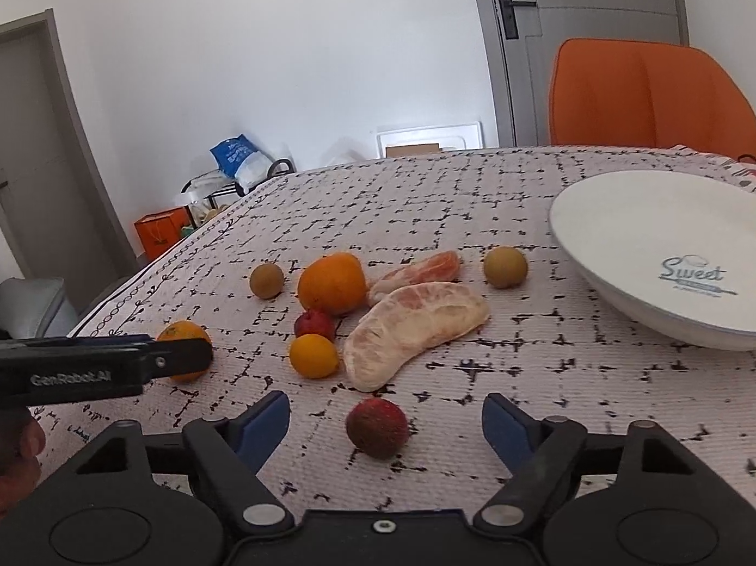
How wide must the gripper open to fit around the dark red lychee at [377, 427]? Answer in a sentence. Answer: I'd estimate 26 millimeters.
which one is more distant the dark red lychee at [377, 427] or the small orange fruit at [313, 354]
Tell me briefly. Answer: Probably the small orange fruit.
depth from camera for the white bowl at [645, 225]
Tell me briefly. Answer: 251 millimeters.
